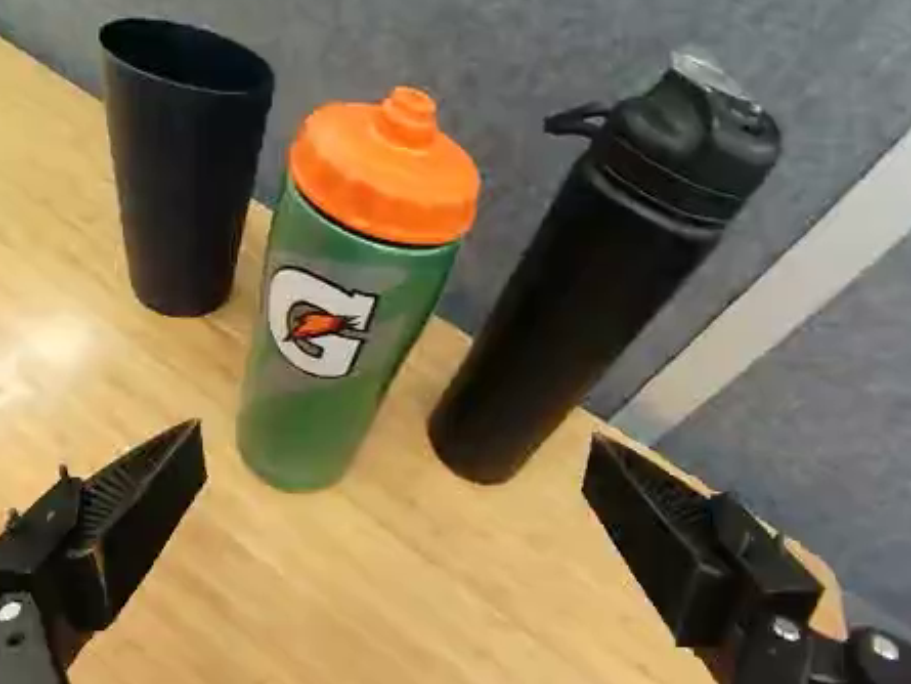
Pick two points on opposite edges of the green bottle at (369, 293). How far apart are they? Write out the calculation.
True size ≈ 6.8 cm
Opposite edges: (265, 269), (433, 309)
Size in the image = √((433 − 265)² + (309 − 269)²) = 173 px
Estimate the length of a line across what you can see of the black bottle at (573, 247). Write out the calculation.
True size ≈ 23.0 cm
Opposite edges: (435, 408), (723, 75)
Size in the image = √((723 − 435)² + (408 − 75)²) = 440 px
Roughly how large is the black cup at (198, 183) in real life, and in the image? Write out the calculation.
True size ≈ 17.6 cm
Opposite edges: (183, 26), (210, 309)
Size in the image = √((210 − 183)² + (309 − 26)²) = 284 px
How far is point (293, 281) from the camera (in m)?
0.184
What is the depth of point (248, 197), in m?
0.313
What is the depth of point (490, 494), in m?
0.329
